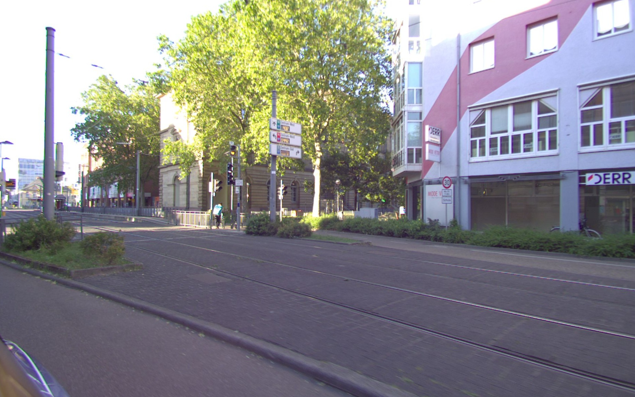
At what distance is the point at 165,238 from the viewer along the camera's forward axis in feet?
57.0

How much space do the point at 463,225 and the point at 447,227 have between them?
2.72 feet

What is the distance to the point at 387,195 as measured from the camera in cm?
3327

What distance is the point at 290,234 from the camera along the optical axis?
14319 mm

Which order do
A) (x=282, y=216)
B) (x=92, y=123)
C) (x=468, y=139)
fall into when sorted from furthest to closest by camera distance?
1. (x=92, y=123)
2. (x=282, y=216)
3. (x=468, y=139)

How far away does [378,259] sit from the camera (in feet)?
33.0

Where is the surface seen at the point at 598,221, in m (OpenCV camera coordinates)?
(14.82, 1.19, 18.60)

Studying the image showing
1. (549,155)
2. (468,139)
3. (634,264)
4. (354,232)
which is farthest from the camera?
(354,232)

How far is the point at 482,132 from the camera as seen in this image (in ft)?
61.7

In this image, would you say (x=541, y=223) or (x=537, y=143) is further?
(x=541, y=223)

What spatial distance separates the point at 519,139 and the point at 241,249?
1290 centimetres

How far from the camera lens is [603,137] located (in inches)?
534

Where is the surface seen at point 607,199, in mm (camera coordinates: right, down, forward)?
(15840, 28, 19276)

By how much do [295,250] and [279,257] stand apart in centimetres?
189

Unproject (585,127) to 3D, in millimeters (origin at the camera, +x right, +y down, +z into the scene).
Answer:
(10664, -2745, 13997)

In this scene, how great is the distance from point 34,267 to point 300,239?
878cm

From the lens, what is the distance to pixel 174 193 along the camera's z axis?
42084 mm

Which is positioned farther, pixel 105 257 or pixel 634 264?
pixel 634 264

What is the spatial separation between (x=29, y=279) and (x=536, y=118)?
1820 cm

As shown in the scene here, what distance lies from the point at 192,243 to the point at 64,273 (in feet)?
24.8

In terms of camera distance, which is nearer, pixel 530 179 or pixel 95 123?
pixel 530 179

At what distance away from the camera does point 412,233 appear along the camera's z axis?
1732cm

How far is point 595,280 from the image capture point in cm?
773
